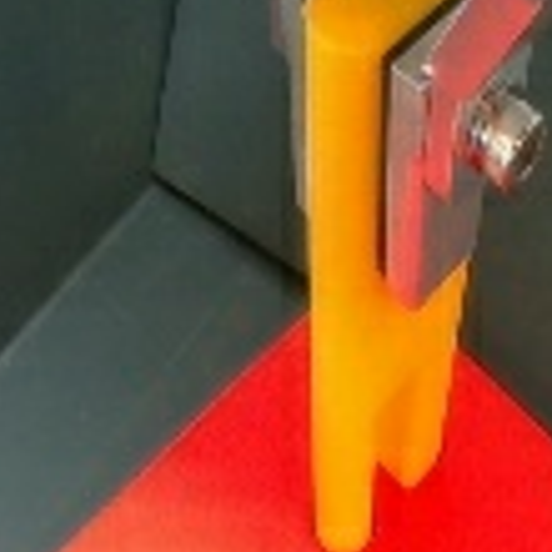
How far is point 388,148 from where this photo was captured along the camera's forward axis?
12.8cm

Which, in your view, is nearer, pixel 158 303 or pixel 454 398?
pixel 454 398

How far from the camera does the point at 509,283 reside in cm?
27.2

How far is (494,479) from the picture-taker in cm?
20.7

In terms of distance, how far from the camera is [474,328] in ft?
0.914

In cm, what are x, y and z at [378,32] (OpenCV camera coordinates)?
(1.6, -2.8, 12.1)

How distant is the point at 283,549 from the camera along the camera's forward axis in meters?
0.200

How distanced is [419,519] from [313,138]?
100 millimetres

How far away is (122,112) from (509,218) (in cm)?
15.8

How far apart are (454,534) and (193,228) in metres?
0.168

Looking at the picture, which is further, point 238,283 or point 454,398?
point 238,283

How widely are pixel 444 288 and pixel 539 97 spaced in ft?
0.409

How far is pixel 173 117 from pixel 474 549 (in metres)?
0.201

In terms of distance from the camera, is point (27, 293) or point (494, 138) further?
point (27, 293)

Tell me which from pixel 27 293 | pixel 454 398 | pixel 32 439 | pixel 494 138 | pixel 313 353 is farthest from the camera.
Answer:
pixel 27 293

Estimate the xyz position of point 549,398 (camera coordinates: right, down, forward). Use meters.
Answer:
(0.096, 0.032, 0.265)

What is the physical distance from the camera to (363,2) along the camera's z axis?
0.409ft

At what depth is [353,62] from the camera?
0.121 m

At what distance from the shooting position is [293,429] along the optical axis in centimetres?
22.0

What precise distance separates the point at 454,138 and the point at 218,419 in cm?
12.2

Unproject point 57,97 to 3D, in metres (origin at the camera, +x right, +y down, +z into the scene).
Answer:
(-0.080, -0.049, 0.304)

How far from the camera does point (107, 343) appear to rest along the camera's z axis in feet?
0.993

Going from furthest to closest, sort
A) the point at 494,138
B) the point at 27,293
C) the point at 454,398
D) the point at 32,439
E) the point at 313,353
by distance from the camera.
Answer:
the point at 27,293, the point at 32,439, the point at 454,398, the point at 313,353, the point at 494,138
